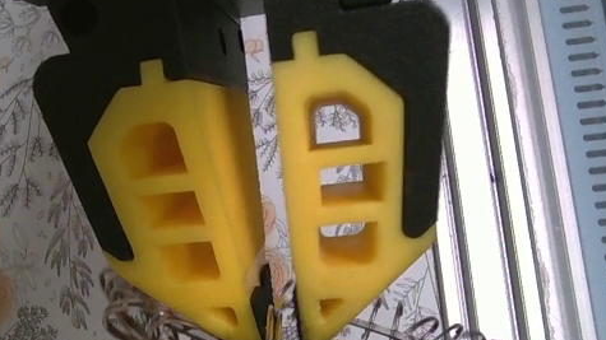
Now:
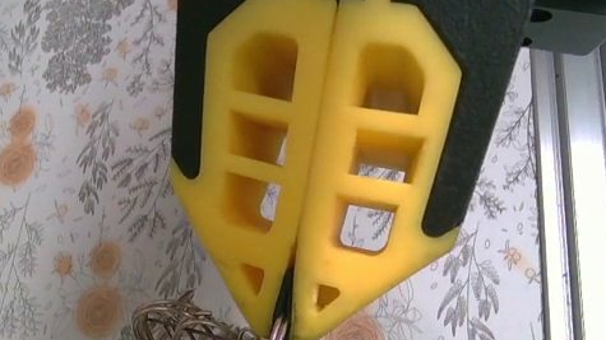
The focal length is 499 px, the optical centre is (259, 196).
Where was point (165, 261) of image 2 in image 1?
[49, 231]
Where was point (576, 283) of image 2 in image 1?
[454, 181]
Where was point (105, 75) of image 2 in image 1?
out of view
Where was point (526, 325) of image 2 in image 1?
hidden
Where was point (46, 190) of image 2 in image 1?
out of view
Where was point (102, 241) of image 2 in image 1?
out of view
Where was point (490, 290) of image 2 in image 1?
hidden
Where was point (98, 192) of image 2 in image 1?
out of view
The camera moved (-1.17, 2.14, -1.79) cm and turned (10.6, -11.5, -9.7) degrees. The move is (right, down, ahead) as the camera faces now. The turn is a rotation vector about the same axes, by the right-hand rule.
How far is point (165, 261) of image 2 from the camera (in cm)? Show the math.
Match in image 1: (49, 231)
Lens distortion: small
With the camera's turn undone = (49, 231) rotated by (-10.6, 11.5, 9.7) degrees = (145, 294)
Parallax in y = 294 - 261 = 33 px
Pixels from centre = 294 - 196 = 98 px
Depth = (focal length * move down - pixels from centre * move ahead) / parallax = (499 * 2.14 - 98 * (-1.79)) / 33 = (1067.86 - (-175.42)) / 33 = 1243.28 / 33 = 37.7 cm
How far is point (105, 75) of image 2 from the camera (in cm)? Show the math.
Match in image 1: out of view, so can't triangulate
Depth by eye ≈ 46.3 cm
